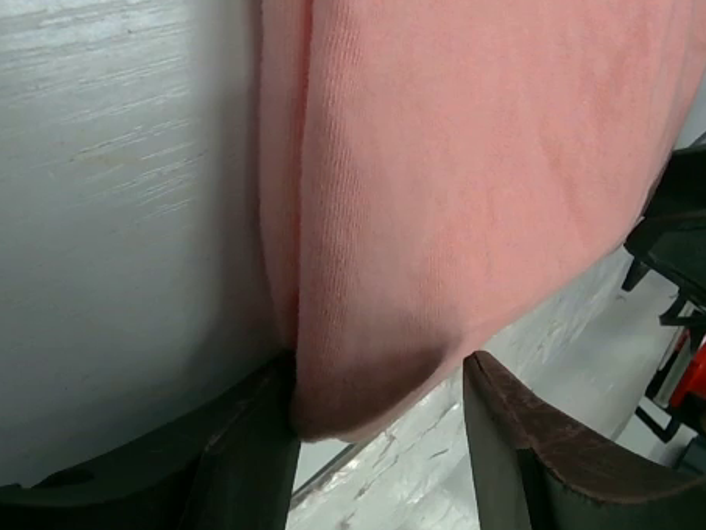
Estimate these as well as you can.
Q1. Estimate the distance from the camera to pixel (306, 399). (in cm) Just the number.
A1. 13

Q2. Who is nearer to the camera, pixel (457, 19) or pixel (561, 435)?
A2. pixel (561, 435)

Q3. Pixel (561, 435) to pixel (306, 399), how far, in cm? Just the number.
A3. 6

Q4. i need the depth for pixel (89, 145)
(in cm) Just the number.
A4. 9

Q5. distance between pixel (349, 28) and pixel (457, 19), in cm? Just the number.
A5. 3

